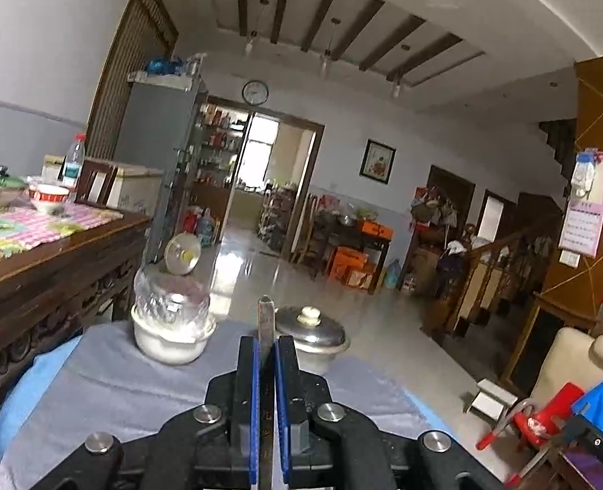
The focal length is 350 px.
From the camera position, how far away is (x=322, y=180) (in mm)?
4971

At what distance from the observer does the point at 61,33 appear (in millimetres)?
1373

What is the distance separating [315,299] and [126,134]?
2458 mm

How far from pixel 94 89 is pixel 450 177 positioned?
5.106 metres

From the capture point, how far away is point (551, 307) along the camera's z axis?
187.5cm

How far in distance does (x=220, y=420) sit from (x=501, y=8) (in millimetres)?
2792

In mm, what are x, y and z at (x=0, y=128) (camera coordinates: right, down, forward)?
(-1464, -611, 1151)

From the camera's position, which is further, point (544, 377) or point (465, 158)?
point (465, 158)

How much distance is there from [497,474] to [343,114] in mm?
4721

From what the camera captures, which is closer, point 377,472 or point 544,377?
point 377,472

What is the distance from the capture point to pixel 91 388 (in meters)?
0.464

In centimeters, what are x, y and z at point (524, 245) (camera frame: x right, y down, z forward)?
(248.4, -1.9, 324.3)

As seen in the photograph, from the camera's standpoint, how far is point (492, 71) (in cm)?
275.6

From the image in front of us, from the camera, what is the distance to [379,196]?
16.822 ft

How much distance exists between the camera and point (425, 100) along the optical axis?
4.322 meters

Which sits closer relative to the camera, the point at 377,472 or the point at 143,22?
the point at 377,472

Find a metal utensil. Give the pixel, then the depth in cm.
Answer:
[264,321], 12.0 cm

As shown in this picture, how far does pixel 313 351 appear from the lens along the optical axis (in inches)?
28.48
